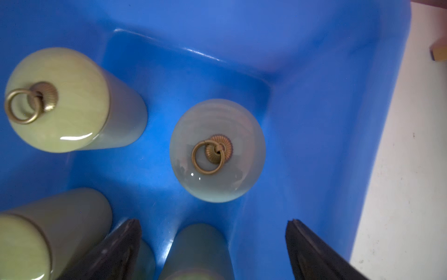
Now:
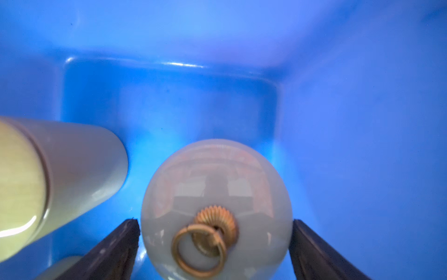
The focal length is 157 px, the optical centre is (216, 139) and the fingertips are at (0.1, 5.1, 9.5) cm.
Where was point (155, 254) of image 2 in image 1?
[178, 162]
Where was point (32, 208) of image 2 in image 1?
[94, 125]
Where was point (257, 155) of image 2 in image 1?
[251, 114]
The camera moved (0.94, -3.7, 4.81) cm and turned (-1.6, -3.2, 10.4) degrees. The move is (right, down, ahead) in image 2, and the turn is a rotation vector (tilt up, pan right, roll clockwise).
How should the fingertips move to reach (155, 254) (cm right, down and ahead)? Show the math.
Same point in image 1: (178, 162)
Lens distortion: small
Without the rotation = (178, 162) rotated by (1.6, 3.2, -10.4) degrees = (192, 163)
Parallax in y = 163 - 254 = -91 px
Pixels from centre = 163 - 139 = 24 px
Depth = (focal length · move down - pixels from centre · move ahead) / parallax = (157 · (-3.7) - 24 · 4.81) / (-91) = (-580.9 - 115.44) / (-91) = -696.34 / (-91) = 7.7 cm
Right of the camera ≈ -3.0 cm
Down from the camera ≈ 5.2 cm
From the fingertips = (right, down, depth) - fingertips = (-3.0, 5.2, 7.7) - (0.1, 5.1, 9.5) = (-3.1, 0.1, -1.8) cm
Between the fingers? maybe
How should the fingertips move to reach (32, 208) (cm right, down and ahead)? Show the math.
Same point in image 1: (94, 125)
Lens distortion: small
Without the rotation = (94, 125) rotated by (1.6, 3.2, -10.4) degrees = (106, 142)
Parallax in x = 106 - 32 = 74 px
Pixels from centre = 106 - 216 = -110 px
Depth = (focal length · move right - pixels from centre · move ahead) / parallax = (157 · 0.94 - (-110) · 4.81) / 74 = (147.58 - (-529.1)) / 74 = 676.68 / 74 = 9.1 cm
Right of the camera ≈ -10.7 cm
Down from the camera ≈ 3.8 cm
From the fingertips = (right, down, depth) - fingertips = (-10.7, 3.8, 9.1) - (0.1, 5.1, 9.5) = (-10.8, -1.3, -0.4) cm
Between the fingers? no
